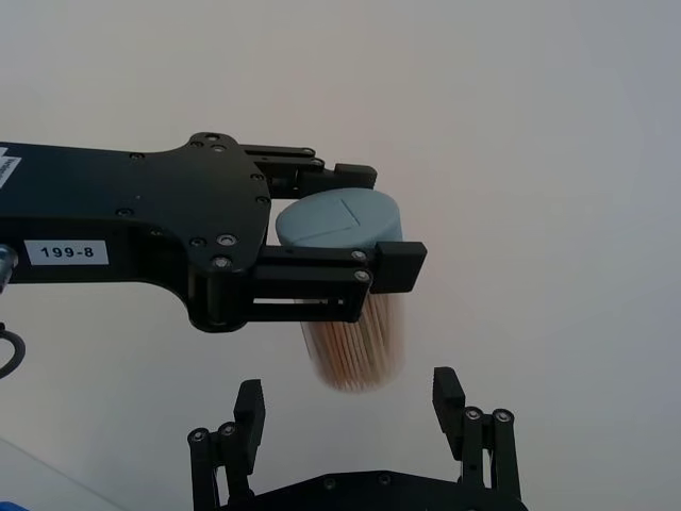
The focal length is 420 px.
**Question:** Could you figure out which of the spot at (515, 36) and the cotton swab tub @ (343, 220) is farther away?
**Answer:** spot at (515, 36)

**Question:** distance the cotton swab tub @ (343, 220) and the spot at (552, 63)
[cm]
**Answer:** 30.1

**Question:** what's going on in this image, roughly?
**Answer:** A black robot arm holds a container of thin sticks with a pale blue lid in front of a plain pale background, with another gripper's open jaws at the bottom.

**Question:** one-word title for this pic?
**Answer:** Grippers

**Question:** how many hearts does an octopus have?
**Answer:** Three hearts

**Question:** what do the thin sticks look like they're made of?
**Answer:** They look like they're made of wood.

